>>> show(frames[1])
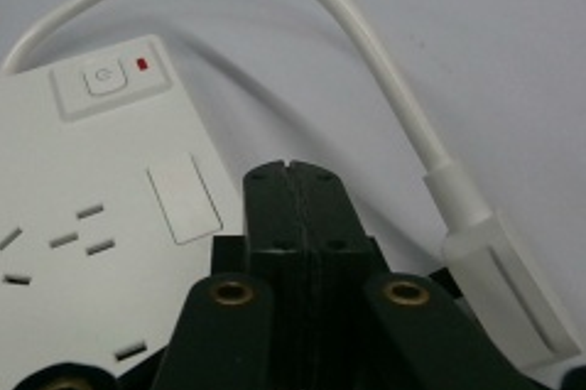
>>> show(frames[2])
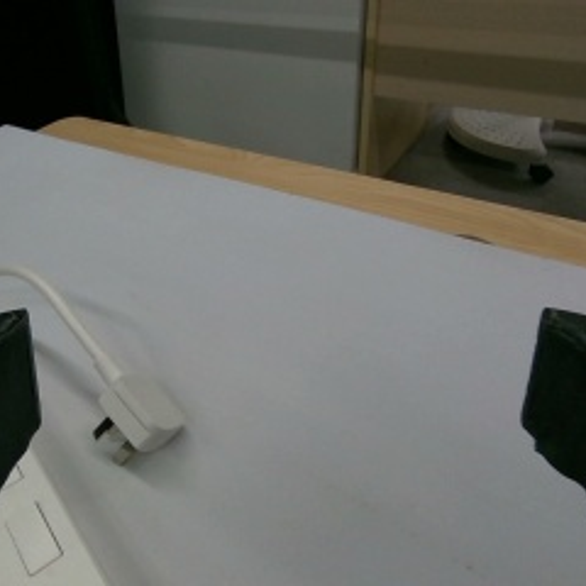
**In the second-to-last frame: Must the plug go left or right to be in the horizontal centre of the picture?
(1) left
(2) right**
1

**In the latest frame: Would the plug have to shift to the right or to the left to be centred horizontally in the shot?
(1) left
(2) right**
2

